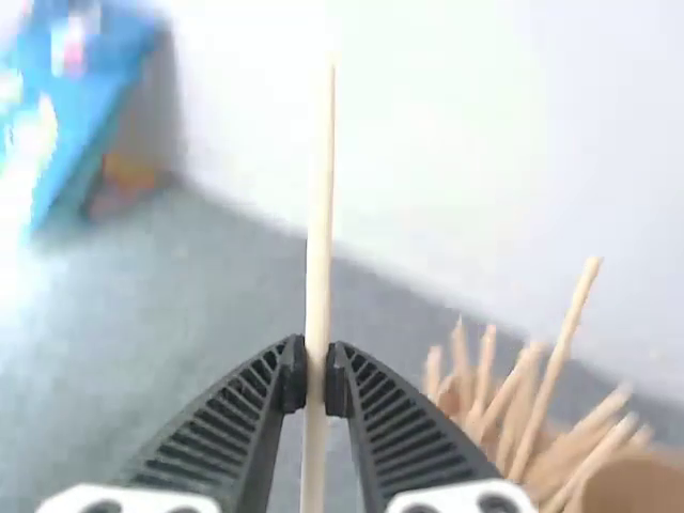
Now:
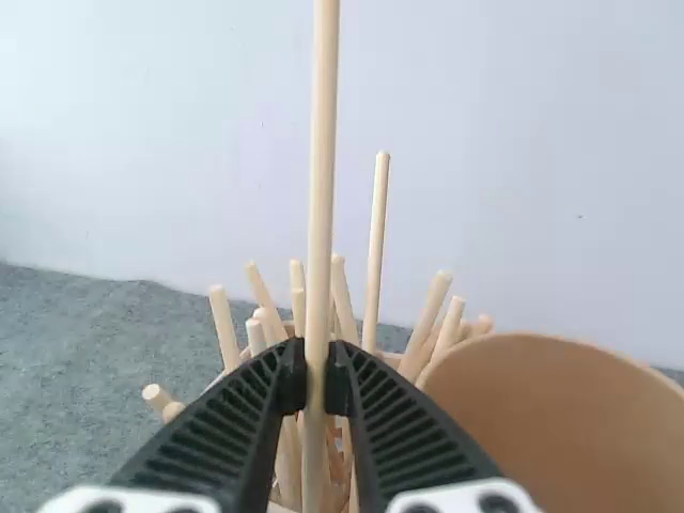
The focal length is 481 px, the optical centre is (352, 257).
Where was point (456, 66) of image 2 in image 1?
[664, 109]
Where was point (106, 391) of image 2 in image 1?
[277, 322]
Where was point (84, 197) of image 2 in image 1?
[275, 145]
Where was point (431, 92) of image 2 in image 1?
[629, 127]
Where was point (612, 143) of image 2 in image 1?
out of view
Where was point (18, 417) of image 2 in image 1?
[213, 327]
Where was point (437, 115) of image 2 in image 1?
[628, 150]
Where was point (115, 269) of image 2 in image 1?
[285, 210]
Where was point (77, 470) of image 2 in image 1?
hidden
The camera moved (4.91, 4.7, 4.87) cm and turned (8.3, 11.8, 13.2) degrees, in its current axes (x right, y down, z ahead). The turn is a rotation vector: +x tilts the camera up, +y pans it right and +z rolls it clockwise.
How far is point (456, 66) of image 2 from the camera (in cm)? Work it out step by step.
Same point in image 1: (664, 109)
Lens distortion: small
Without the rotation = (664, 109) rotated by (-8.3, -11.8, -13.2) degrees = (502, 145)
Shift in y = 145 - 66 = 79 px
Pixels from centre = 145 - 257 = -112 px
Depth = (focal length * move down - pixels from centre * move ahead) / shift = (481 * 4.7 - (-112) * 4.87) / 79 = (2260.7 - (-545.44)) / 79 = 2806.14 / 79 = 35.5 cm
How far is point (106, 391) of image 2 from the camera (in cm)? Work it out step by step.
Same point in image 1: (277, 322)
Lens distortion: small
Without the rotation = (277, 322) rotated by (-8.3, -11.8, -13.2) degrees = (194, 429)
Shift in x = 194 - 106 = 88 px
Pixels from centre = 194 - 352 = -158 px
Depth = (focal length * move right - pixels from centre * move ahead) / shift = (481 * 4.91 - (-158) * 4.87) / 88 = (2361.71 - (-769.46)) / 88 = 3131.17 / 88 = 35.6 cm
